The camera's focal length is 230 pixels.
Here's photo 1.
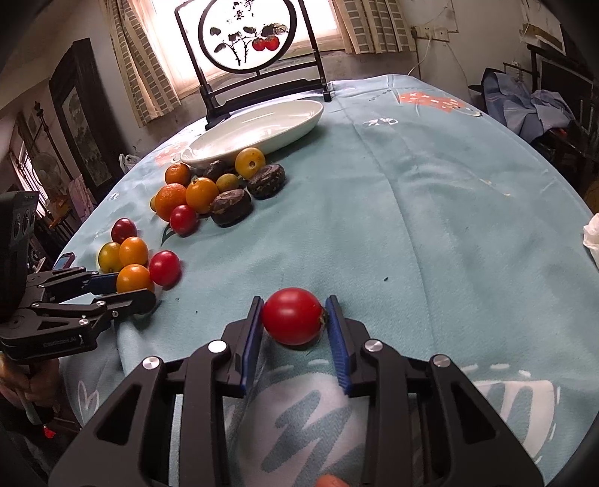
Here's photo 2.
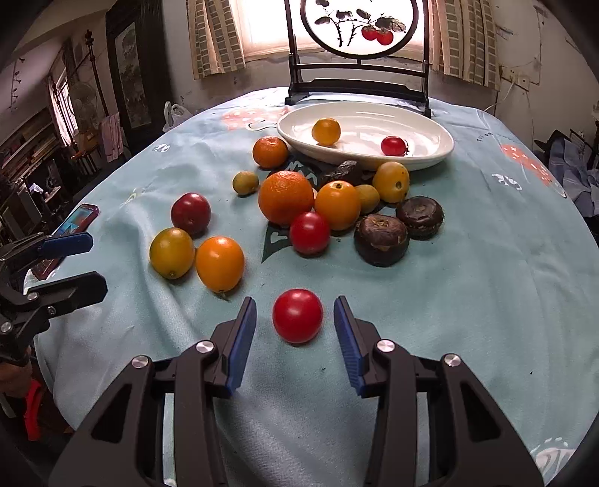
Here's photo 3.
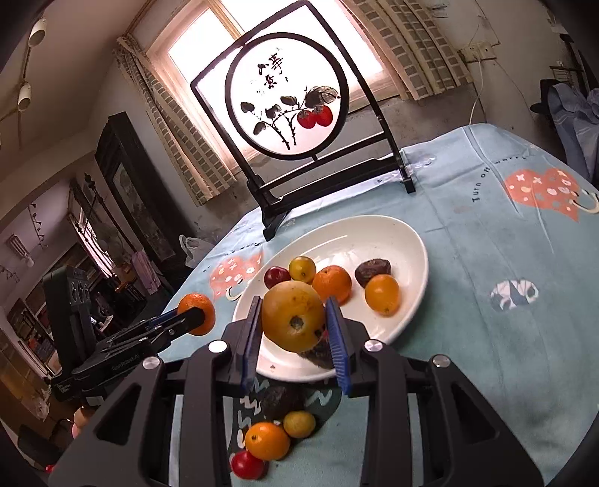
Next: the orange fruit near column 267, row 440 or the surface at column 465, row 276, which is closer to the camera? the orange fruit near column 267, row 440
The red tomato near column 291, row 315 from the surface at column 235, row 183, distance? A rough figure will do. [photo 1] roughly 19 cm
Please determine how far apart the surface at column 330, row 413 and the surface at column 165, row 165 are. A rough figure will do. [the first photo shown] roughly 54 cm
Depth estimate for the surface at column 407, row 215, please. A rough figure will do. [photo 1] roughly 15 cm
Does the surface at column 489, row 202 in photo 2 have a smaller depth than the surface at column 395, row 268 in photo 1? no
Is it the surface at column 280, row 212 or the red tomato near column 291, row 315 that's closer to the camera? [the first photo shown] the red tomato near column 291, row 315
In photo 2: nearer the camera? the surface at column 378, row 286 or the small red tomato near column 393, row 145 the surface at column 378, row 286
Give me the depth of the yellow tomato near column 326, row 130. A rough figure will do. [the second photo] roughly 27 cm
